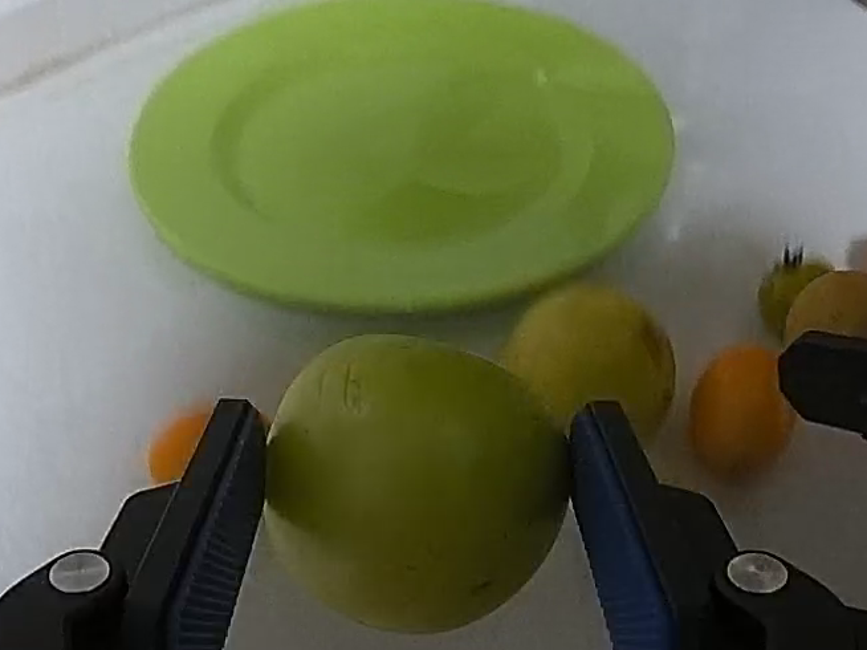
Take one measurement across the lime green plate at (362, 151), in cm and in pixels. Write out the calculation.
Real size ≈ 21.5 cm
Opposite edges: (130, 153), (672, 153)
Size in the image = 672 - 130 = 542 px
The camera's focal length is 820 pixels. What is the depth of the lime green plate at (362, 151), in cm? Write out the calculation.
Distance = focal length · real size / size in the image = 820 · 21.5 / 542 = 32.5 cm
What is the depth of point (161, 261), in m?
0.29
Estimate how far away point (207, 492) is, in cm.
9.1
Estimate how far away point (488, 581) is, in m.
0.11
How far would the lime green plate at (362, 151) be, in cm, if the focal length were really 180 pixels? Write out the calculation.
Distance = focal length · real size / size in the image = 180 · 21.5 / 542 = 7.1 cm
